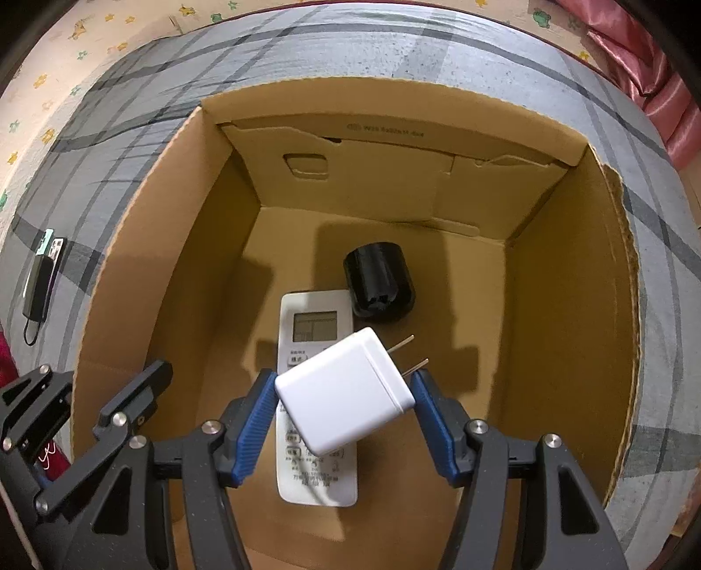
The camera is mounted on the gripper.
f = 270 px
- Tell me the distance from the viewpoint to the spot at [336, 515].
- Somewhere near 142 mm.
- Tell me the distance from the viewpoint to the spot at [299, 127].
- Somewhere near 127 mm.
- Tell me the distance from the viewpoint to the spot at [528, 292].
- Somewhere near 146 mm.
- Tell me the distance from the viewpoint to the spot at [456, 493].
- Somewhere near 138 mm.
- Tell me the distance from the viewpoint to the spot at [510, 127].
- Somewhere near 88 mm.
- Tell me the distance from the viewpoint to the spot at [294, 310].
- Somewhere near 170 mm.
